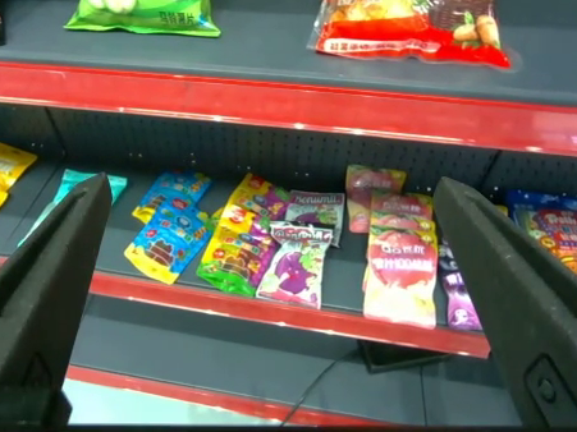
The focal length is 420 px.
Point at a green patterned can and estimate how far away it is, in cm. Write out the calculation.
Pixel: (134, 1)
Edges: (78, 4), (209, 4)
Span in pixels = 209 - 78 = 131 px
Physical span: about 14.0 cm
Depth = focal length * physical span / span in pixels = 420 * 14.0 / 131 = 44.9 cm
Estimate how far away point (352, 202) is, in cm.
81.9
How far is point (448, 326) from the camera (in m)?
0.664
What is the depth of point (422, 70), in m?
0.388
